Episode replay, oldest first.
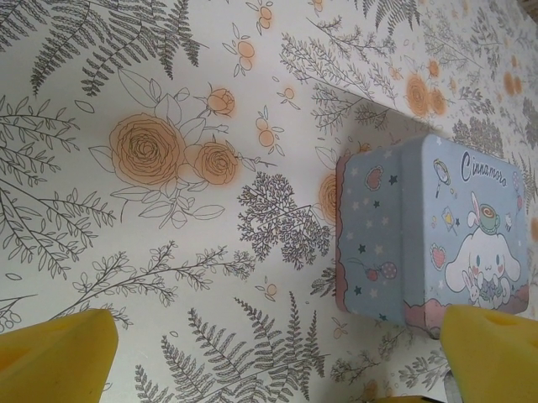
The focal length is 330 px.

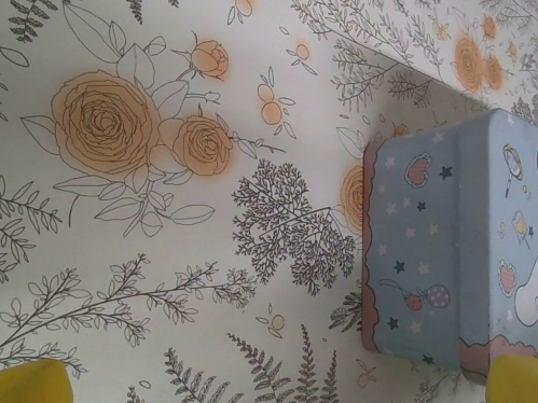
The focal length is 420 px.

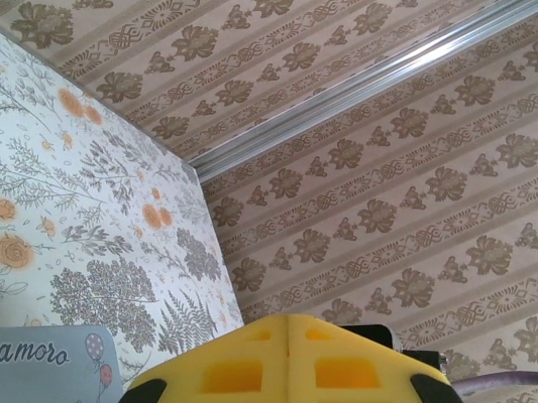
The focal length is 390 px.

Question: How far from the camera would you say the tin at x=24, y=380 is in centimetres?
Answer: About 20.5 cm.

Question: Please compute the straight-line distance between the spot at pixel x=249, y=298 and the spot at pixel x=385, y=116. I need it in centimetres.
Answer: About 44.5 cm.

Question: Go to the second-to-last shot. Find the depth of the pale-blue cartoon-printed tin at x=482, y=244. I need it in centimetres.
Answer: About 18.4 cm.

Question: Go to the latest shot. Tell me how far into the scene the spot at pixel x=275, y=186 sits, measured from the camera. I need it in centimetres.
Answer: About 81.0 cm.

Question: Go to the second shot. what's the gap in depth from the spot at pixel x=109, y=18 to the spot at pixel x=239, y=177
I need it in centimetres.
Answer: About 3.0 cm.

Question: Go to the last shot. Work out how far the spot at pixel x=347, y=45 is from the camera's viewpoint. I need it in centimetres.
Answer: About 69.8 cm.

